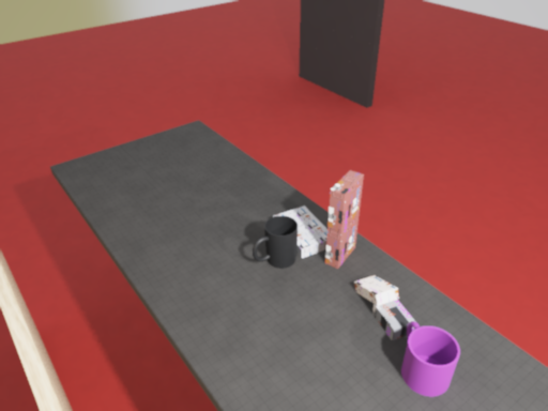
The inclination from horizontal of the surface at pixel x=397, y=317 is 0 deg.
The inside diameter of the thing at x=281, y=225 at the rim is 7.2 centimeters.
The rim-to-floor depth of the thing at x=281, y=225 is 9.6 centimeters.
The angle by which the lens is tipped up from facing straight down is 54 deg.
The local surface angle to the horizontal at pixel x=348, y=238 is 90 deg.
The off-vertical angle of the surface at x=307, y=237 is 90 deg.
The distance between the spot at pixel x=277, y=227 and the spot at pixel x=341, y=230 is 16.2 centimeters.
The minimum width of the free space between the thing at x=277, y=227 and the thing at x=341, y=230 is 6.6 centimeters.
